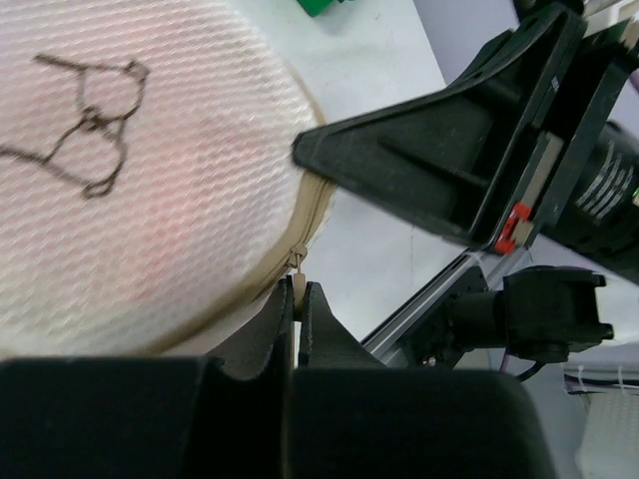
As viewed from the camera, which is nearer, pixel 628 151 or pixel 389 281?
pixel 628 151

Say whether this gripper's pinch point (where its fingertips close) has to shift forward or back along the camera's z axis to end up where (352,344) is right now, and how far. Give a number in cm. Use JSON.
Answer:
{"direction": "back", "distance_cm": 6.3}

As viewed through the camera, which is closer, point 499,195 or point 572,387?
point 499,195

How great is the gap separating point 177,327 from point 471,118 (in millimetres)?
145

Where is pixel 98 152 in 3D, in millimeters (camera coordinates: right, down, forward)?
(-78, -32, 138)

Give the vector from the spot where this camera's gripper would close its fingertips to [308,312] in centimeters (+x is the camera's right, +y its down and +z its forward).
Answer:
(0.3, 0.2, -4.1)

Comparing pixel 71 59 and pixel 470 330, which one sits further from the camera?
pixel 470 330

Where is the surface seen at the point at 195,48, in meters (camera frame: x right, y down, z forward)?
(-0.048, -0.076, 0.151)

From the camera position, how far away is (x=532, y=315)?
360 mm

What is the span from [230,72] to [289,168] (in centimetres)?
4.5

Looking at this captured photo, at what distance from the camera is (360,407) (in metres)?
0.031

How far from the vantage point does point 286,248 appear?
5.90 inches

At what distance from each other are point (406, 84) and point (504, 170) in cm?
42.0

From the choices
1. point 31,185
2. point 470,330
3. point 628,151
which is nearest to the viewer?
point 31,185

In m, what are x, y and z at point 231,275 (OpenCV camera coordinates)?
(-0.032, 0.012, 0.144)

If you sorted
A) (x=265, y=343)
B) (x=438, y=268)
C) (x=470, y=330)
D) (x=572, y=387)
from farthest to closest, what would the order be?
(x=572, y=387) → (x=438, y=268) → (x=470, y=330) → (x=265, y=343)

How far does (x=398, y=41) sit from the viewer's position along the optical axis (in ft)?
1.771

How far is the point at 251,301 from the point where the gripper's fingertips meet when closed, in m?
0.020

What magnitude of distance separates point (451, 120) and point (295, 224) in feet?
0.261

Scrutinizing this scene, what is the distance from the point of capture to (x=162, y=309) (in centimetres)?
13.8

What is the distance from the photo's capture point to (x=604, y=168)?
0.523 ft

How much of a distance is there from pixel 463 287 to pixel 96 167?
443 millimetres

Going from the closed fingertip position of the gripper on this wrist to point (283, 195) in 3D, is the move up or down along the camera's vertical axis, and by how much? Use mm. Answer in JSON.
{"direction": "up", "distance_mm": 36}

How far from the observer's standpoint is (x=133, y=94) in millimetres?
142

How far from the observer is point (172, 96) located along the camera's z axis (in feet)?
0.478

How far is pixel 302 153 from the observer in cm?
15.5
